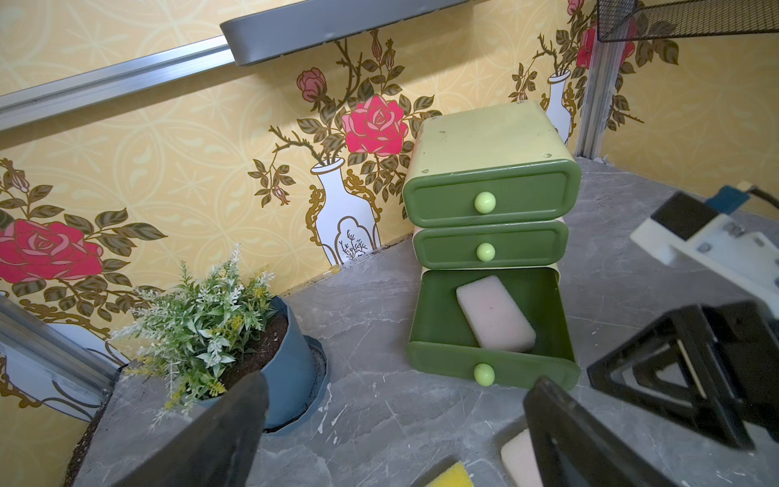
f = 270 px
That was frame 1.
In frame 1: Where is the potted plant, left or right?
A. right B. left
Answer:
B
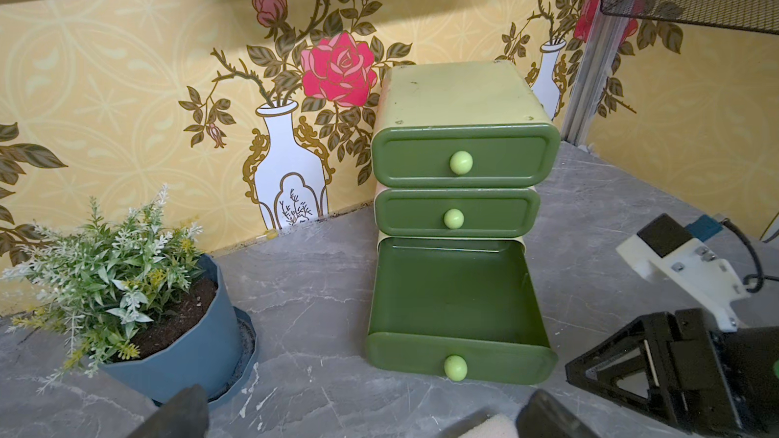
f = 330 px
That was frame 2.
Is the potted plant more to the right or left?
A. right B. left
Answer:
B
